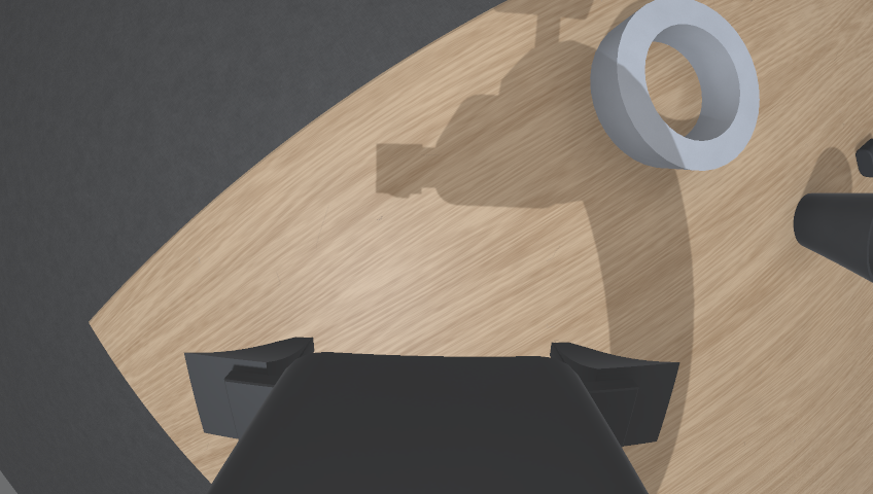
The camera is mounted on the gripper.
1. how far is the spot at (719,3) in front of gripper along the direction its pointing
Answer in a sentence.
Projected onto the approach axis, the distance from the fingertips to the spot at (719,3) comes to 13.3 centimetres.
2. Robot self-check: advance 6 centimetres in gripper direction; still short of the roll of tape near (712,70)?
Yes.
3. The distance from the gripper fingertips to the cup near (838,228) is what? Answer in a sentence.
The gap between the jaw tips and the cup near (838,228) is about 31.9 centimetres.
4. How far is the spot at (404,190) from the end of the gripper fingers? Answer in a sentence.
The gap between the jaw tips and the spot at (404,190) is about 14.6 centimetres.
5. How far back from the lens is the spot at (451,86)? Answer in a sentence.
The spot at (451,86) appears at a camera distance of 26.3 centimetres.
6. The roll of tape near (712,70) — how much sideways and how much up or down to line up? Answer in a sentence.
For a straight-on approach to the roll of tape near (712,70), shift the end effector 19.8 centimetres to the right and 14.3 centimetres up.
